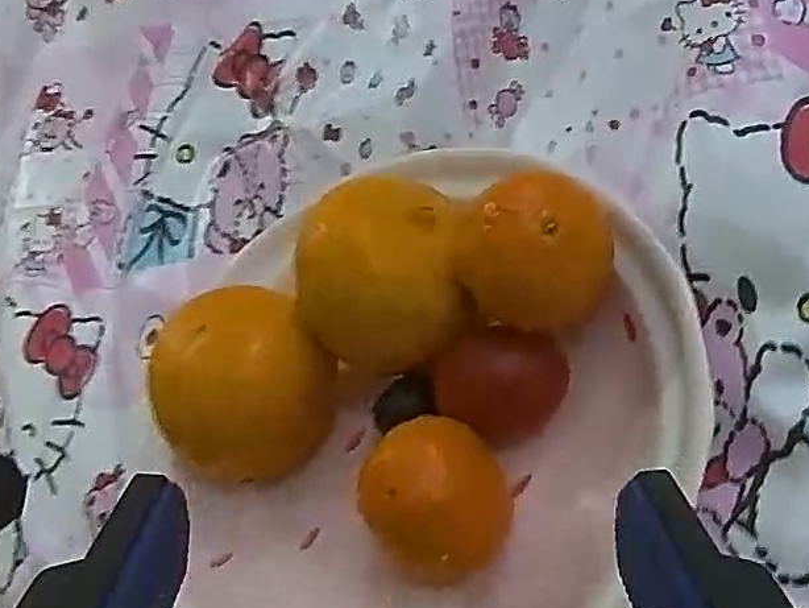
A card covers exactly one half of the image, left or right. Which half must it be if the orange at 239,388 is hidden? Left.
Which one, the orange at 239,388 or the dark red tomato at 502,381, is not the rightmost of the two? The orange.
